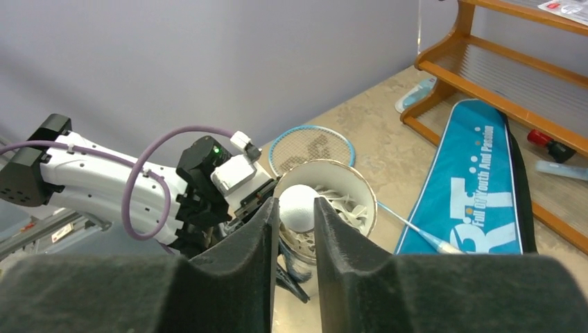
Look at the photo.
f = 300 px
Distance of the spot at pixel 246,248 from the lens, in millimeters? about 84 millimeters
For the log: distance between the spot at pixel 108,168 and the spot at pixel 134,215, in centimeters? about 9.4 centimeters
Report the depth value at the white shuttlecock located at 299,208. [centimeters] about 16.9 centimeters
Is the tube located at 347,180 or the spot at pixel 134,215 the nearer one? the tube located at 347,180
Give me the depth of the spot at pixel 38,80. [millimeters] about 569 millimeters
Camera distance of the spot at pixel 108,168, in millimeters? about 407 millimeters
